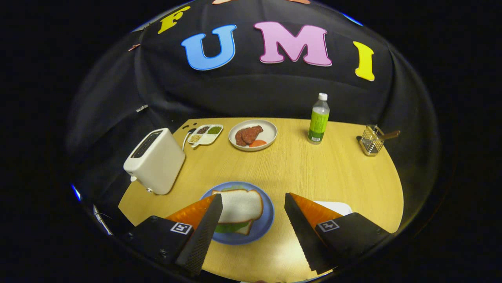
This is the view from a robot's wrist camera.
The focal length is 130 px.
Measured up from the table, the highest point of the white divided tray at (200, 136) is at 2 centimetres.
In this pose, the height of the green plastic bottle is 21 centimetres.
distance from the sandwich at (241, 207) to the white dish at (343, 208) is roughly 27 centimetres
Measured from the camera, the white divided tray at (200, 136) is 58 centimetres away.
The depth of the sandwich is 28 centimetres.
